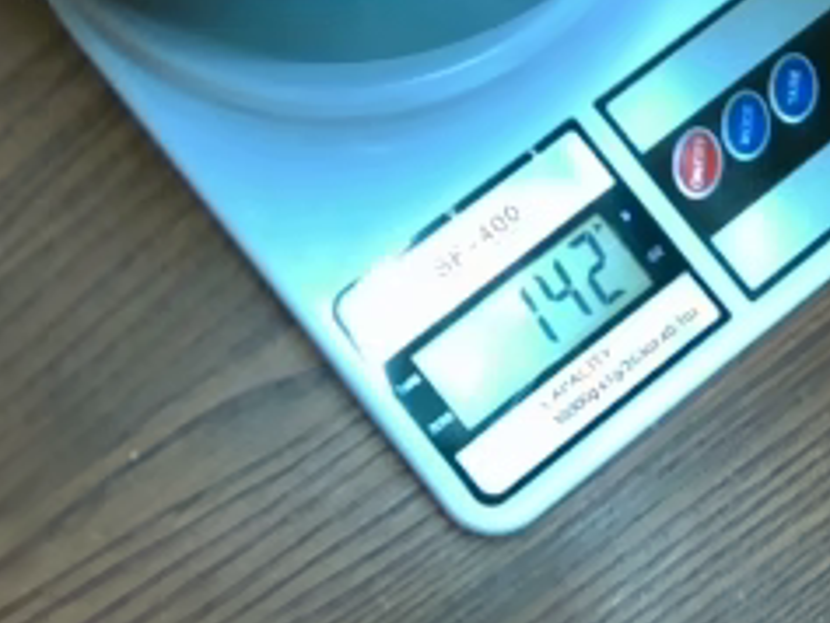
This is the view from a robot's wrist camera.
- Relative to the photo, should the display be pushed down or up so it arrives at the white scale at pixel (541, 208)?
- up
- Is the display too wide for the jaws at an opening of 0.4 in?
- yes
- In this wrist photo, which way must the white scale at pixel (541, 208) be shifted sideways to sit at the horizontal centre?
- left
